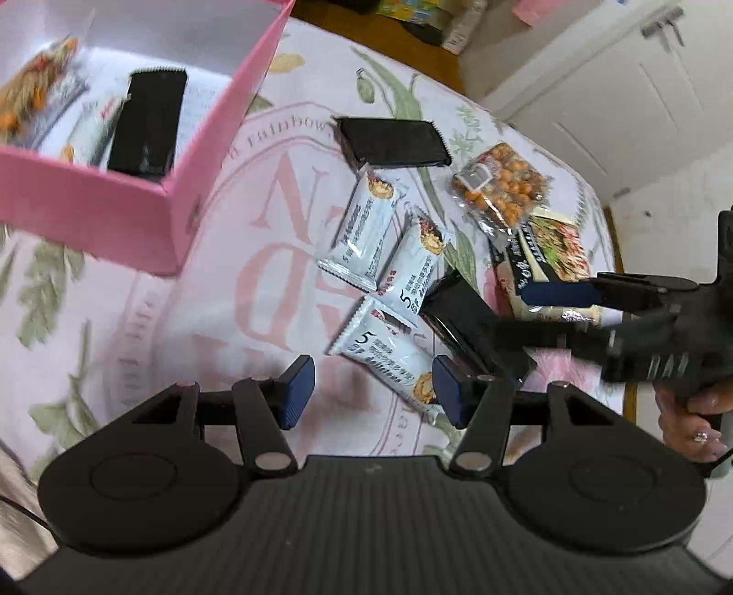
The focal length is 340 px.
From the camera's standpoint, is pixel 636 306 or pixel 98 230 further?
pixel 636 306

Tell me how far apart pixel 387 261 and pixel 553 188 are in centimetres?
36.0

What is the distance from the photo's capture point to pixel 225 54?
0.23 metres

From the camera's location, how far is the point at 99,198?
0.11 m

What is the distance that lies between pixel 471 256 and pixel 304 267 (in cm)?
16.8

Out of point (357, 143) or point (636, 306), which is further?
point (357, 143)

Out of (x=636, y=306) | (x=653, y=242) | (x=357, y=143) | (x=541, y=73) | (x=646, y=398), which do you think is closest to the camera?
(x=636, y=306)

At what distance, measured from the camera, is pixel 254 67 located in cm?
17.2

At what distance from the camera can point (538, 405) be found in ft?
0.29

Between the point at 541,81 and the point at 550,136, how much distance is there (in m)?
0.30

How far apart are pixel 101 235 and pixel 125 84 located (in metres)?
0.18

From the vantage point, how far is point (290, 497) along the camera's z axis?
1.93 inches

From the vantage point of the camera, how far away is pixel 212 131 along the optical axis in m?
0.14

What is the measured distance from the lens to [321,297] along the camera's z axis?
9.57 inches

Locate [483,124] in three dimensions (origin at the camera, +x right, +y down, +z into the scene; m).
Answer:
(0.162, -0.227, 0.435)

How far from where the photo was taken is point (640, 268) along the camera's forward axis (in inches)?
51.70

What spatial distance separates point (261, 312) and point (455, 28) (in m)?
1.69

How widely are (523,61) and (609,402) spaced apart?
3.846 feet

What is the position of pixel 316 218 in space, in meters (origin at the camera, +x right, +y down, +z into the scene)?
(-0.041, -0.050, 0.259)

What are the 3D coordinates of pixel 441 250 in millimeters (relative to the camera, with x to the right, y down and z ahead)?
(61, -27, 283)

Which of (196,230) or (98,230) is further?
(196,230)

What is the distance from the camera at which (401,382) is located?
0.23 m

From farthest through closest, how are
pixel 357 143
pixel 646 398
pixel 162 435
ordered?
pixel 646 398 → pixel 357 143 → pixel 162 435
